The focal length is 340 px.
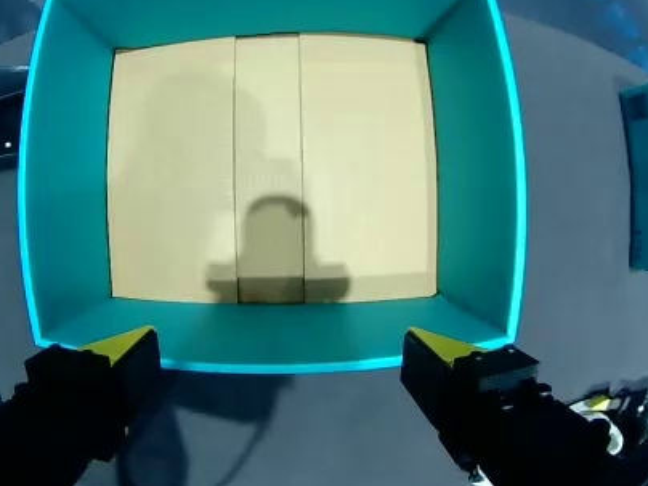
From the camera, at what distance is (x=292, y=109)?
1.046 ft

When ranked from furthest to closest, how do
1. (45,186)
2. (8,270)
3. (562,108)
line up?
(562,108), (8,270), (45,186)

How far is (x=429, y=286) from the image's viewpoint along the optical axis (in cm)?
35.6

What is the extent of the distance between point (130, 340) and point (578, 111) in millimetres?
557

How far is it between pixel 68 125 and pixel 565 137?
58.2 centimetres

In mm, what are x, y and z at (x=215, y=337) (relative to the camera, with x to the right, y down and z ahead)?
(-81, 73, 243)

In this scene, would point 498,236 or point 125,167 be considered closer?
point 498,236

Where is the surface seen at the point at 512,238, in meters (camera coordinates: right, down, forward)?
(0.139, -0.001, 0.224)

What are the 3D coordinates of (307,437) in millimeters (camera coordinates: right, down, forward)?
(-16, 237, 366)

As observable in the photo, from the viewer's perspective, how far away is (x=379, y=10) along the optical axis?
0.866 feet

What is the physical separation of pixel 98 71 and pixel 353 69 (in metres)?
0.271

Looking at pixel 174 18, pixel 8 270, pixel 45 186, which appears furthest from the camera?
pixel 8 270

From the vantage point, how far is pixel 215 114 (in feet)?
1.015

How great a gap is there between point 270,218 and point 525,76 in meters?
0.373

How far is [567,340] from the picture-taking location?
40.2 cm

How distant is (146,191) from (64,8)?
0.206 meters

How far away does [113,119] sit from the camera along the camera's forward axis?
0.296 m

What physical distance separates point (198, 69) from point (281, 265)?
221mm

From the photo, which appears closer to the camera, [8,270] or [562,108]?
[8,270]

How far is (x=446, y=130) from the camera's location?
314 mm

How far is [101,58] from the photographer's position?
0.855 ft

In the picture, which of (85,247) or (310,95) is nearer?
(85,247)

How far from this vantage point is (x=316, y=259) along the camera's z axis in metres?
0.338
